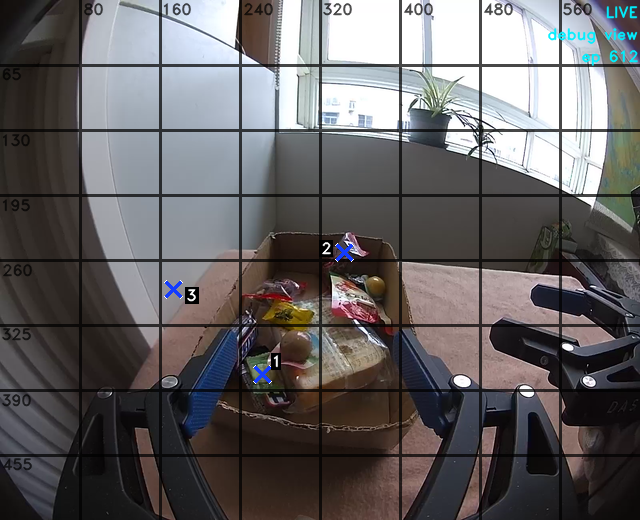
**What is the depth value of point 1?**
About 0.181 meters

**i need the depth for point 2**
About 0.305 meters

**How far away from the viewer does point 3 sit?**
About 0.287 meters

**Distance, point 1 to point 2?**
About 0.180 meters

